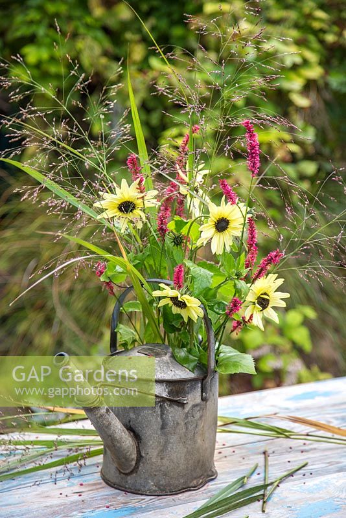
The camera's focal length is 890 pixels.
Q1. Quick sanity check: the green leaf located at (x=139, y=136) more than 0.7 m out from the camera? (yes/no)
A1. Yes.

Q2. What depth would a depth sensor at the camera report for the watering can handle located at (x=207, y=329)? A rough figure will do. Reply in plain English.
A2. It's about 1.4 m away.

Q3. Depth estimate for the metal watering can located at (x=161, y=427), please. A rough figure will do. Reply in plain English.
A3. Roughly 1.4 m from the viewpoint.

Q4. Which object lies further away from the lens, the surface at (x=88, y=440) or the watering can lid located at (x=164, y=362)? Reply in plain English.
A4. I think the surface at (x=88, y=440).

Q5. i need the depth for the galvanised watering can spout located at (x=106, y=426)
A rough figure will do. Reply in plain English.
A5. About 1.3 m from the camera.

